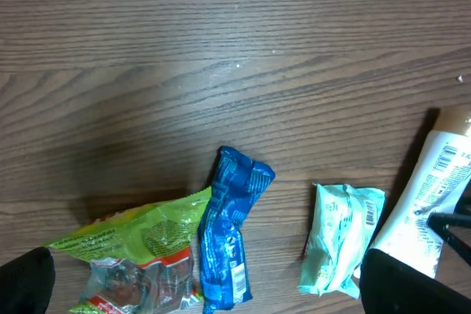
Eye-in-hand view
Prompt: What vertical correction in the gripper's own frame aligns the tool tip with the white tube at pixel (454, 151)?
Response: The up/down offset of the white tube at pixel (454, 151) from the tool axis, in the gripper's frame, is 43 mm down.

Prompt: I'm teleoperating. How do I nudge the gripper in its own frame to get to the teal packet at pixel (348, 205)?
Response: Shift 147 mm right, 96 mm down and 173 mm forward.

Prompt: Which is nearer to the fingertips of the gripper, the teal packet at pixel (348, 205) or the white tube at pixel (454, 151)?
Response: The closer one is the teal packet.

